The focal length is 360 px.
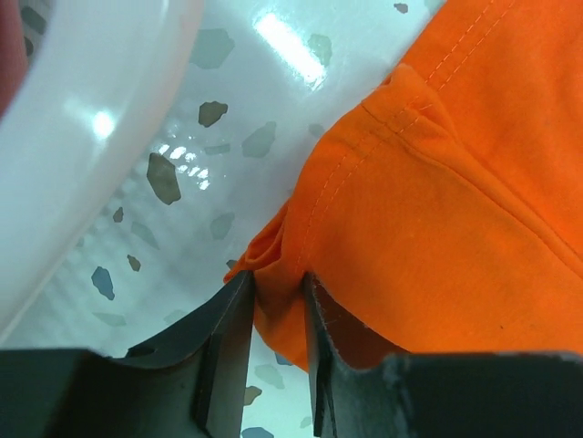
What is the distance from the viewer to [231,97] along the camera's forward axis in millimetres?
136

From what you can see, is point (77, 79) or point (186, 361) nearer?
point (186, 361)

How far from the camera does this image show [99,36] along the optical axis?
12.0cm

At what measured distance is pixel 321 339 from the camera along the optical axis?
0.082 metres

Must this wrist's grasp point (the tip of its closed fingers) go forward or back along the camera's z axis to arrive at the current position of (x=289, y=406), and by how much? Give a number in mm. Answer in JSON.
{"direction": "forward", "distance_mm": 20}

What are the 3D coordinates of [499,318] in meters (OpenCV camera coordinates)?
(0.086, 0.041, 0.149)

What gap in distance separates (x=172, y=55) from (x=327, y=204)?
0.079 metres

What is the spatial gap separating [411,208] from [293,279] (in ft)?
0.179

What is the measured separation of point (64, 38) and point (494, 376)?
151 mm

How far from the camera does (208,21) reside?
0.130 metres

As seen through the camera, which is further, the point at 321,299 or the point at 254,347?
the point at 254,347

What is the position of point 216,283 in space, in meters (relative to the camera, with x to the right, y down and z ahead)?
(-0.035, 0.027, 0.155)

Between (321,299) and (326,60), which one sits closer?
(321,299)

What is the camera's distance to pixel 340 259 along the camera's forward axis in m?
0.144

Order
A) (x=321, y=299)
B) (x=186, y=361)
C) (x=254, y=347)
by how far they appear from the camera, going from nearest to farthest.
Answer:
(x=186, y=361)
(x=321, y=299)
(x=254, y=347)

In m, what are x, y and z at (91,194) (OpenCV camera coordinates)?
(-0.081, -0.011, 0.138)

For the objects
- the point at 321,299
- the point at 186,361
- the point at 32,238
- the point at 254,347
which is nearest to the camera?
the point at 186,361

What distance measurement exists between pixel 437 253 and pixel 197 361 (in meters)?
0.109

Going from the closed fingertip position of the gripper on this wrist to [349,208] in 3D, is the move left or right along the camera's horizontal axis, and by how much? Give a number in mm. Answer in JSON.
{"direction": "right", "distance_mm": 28}

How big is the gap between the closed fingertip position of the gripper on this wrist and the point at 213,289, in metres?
0.030

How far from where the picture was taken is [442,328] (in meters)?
0.151

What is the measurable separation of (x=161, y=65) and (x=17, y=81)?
0.048 meters

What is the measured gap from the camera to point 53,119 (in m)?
0.121

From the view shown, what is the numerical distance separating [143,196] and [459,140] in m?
0.127

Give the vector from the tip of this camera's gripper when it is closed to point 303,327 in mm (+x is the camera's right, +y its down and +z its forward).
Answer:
(11, 21, 5)

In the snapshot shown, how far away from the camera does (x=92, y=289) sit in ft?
0.517

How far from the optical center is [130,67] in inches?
4.87
